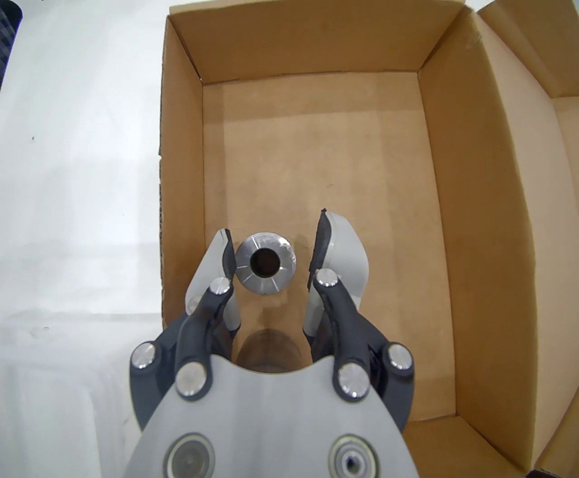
Which one is deeper in the image, the spot at 66,32 or the spot at 371,266? Answer: the spot at 66,32
Is the spot at 100,121 set back farther from the camera than the spot at 462,264? Yes or no? Answer: yes
From this vantage point, how far off is the spot at 325,197? Answer: 7.2 inches
Q: distance between the spot at 425,145 and the spot at 325,197? Answer: 4.0 inches
